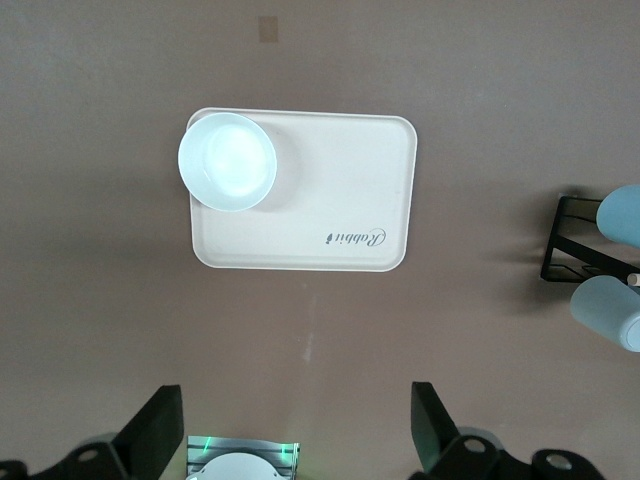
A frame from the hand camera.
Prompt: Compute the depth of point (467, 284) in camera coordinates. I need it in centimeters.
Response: about 59.6 centimeters

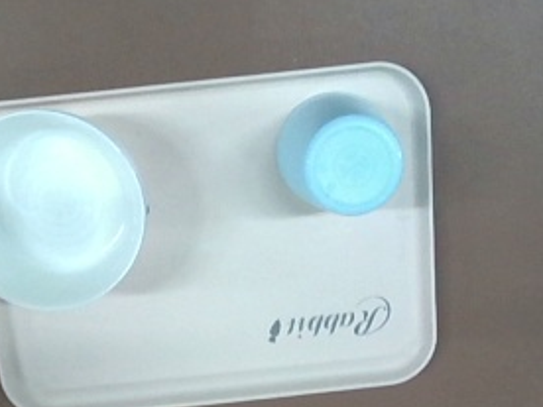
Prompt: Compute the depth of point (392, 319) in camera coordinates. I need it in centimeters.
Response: about 53.5 centimeters

